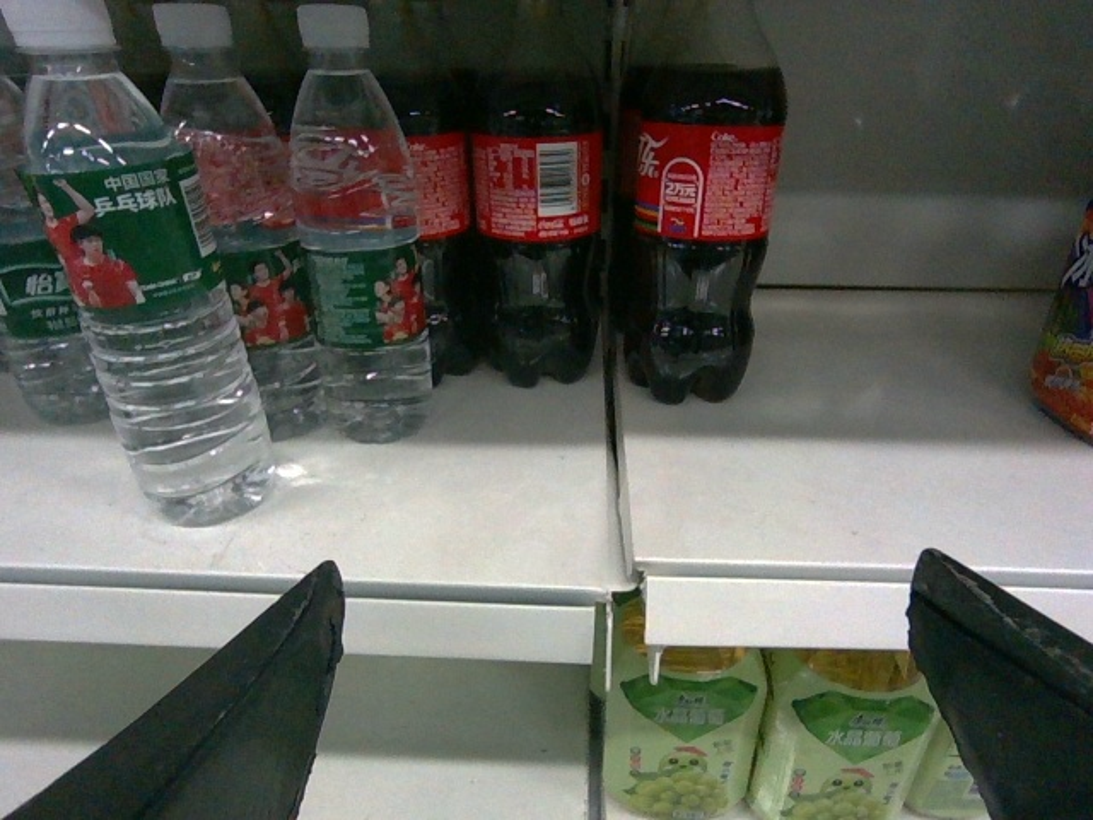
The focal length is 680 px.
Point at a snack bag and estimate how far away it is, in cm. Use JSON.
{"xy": [851, 716], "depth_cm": 38.9}
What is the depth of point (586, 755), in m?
0.492
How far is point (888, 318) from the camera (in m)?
0.541
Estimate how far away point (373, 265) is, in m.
0.347
